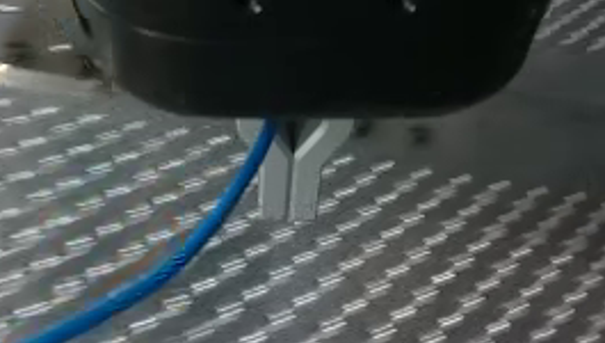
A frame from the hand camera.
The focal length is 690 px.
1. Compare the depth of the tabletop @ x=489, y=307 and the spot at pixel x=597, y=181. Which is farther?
The spot at pixel x=597, y=181, it's more distant.
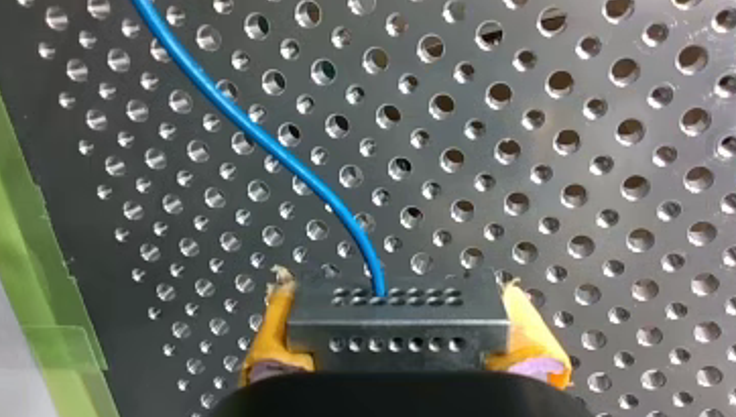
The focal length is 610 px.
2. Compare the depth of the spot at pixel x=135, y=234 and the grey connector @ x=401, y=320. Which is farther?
The spot at pixel x=135, y=234, it's more distant.
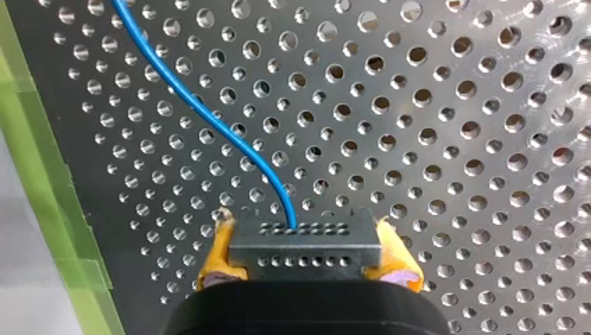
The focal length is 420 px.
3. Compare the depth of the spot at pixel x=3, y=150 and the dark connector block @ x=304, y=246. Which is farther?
The spot at pixel x=3, y=150, it's more distant.
